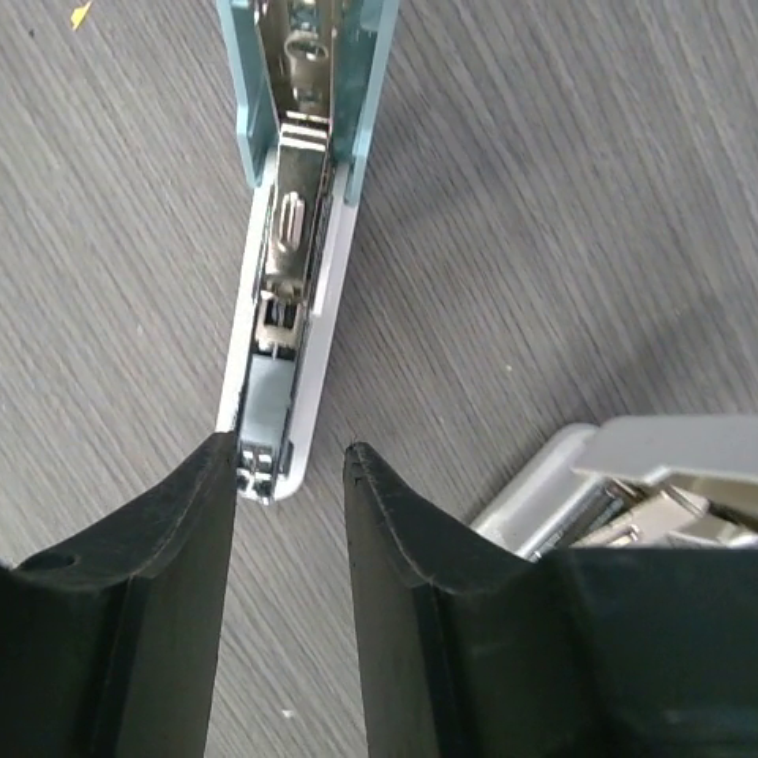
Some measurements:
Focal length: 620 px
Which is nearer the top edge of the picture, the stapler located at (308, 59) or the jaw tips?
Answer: the stapler located at (308, 59)
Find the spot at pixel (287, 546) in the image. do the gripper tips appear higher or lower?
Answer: higher
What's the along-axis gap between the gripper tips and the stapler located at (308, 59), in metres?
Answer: 0.037 m
